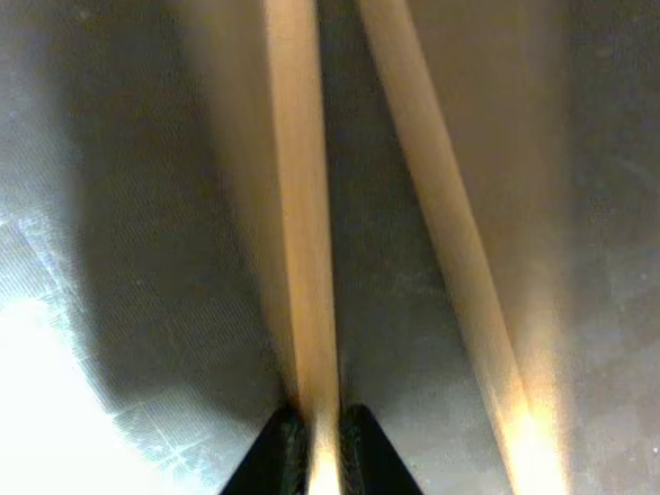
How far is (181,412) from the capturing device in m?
0.09

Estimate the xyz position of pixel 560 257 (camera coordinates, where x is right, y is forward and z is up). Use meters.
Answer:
(0.043, 0.095, -0.002)

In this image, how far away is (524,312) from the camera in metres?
0.10

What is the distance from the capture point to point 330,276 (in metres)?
0.09

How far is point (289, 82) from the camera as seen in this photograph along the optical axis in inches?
2.97

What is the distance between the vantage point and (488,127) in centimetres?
8.4

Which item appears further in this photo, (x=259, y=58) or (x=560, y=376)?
(x=560, y=376)

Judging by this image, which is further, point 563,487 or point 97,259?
point 563,487

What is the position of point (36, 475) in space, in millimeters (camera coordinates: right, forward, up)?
(-53, 89, -41)

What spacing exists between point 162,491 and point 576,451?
8.8 centimetres

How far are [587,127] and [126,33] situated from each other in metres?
0.07

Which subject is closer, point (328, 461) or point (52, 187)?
point (52, 187)

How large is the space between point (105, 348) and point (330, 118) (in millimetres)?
53

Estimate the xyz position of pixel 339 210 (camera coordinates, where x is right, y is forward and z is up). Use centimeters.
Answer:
(0.1, 8.3, 0.6)

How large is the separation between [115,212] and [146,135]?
0.042 ft

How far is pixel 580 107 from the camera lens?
0.09 m

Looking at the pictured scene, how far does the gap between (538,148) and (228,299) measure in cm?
5.8

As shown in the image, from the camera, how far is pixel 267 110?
0.250ft

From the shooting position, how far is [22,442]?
0.09 metres

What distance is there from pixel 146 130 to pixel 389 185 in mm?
38

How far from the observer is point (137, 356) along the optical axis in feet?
0.28
